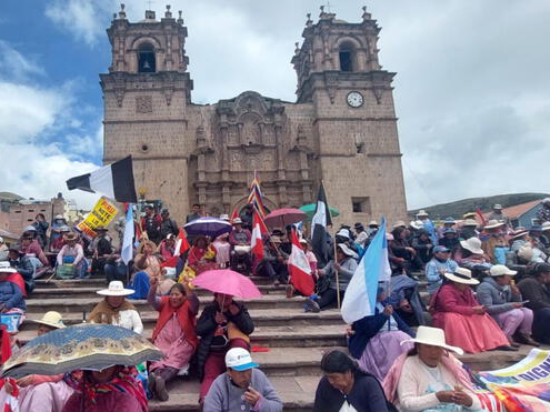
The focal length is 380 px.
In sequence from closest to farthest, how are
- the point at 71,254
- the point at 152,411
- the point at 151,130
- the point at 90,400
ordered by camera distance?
the point at 90,400 < the point at 152,411 < the point at 71,254 < the point at 151,130

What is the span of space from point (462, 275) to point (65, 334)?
4618 mm

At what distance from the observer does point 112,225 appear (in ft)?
66.0

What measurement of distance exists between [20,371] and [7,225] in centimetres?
3610

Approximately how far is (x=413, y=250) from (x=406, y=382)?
5.33 m

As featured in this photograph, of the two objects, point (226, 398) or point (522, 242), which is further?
point (522, 242)

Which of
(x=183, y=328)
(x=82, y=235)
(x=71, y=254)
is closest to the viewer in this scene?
(x=183, y=328)

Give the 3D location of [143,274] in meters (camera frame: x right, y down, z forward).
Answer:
(-2.22, 1.16, 6.29)

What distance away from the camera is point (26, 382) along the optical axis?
3078 millimetres

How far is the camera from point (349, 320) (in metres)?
3.85

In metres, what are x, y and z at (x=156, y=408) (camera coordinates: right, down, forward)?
(-1.15, 1.95, 3.59)

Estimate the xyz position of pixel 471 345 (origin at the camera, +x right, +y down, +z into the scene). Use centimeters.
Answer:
(247, 176, 487)

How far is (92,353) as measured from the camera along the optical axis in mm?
2310

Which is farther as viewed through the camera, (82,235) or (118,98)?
(118,98)

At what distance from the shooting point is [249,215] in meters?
10.7

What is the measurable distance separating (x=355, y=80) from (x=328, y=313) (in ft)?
66.2

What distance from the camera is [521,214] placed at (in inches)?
921

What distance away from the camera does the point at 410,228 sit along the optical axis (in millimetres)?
10237

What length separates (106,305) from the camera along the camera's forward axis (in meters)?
4.10

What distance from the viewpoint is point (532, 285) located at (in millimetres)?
5684

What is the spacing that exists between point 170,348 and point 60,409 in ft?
4.25

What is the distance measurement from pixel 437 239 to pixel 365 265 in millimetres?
6767

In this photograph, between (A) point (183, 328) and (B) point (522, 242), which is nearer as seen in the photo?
(A) point (183, 328)
